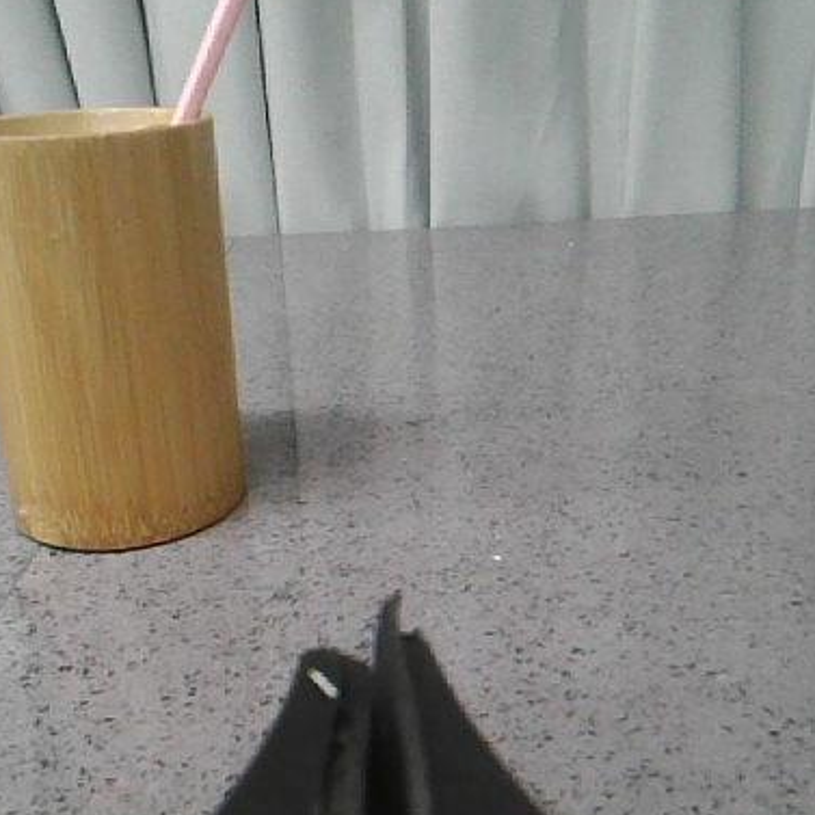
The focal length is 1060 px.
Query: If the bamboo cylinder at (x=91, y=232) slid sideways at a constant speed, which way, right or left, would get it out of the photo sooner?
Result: left
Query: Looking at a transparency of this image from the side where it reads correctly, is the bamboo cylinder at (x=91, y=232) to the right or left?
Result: left
